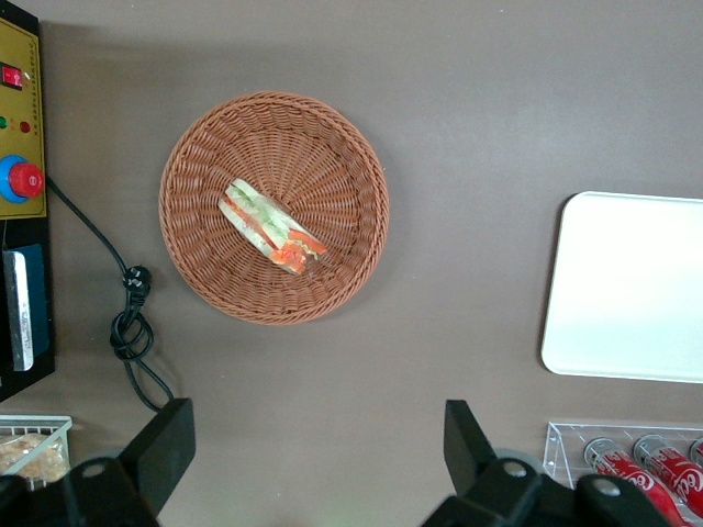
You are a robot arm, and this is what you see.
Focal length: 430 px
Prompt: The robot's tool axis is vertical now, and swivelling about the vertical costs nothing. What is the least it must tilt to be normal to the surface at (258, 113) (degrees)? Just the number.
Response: 59

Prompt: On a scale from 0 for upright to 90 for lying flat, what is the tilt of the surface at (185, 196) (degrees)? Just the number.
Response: 33

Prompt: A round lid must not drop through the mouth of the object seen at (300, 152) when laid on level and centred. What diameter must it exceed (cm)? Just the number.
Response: 27.4

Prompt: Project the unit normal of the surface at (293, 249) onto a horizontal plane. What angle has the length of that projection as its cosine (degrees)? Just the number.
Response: 24

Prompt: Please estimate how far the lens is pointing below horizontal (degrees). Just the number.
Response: 81

